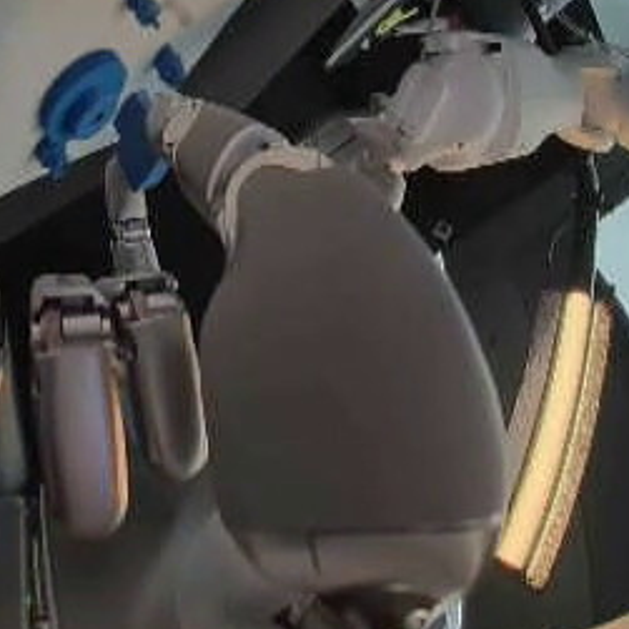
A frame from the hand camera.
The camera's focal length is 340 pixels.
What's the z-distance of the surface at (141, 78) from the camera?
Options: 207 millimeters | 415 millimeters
207 millimeters
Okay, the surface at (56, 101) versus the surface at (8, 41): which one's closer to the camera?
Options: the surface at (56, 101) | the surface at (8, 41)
the surface at (8, 41)
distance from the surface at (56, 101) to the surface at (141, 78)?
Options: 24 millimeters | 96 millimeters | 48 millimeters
96 millimeters
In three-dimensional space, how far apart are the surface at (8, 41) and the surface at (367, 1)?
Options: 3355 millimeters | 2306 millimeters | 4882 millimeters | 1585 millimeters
1585 millimeters
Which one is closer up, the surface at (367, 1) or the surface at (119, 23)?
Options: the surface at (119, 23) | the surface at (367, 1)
the surface at (119, 23)
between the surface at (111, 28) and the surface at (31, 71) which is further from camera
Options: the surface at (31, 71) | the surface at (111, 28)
the surface at (111, 28)
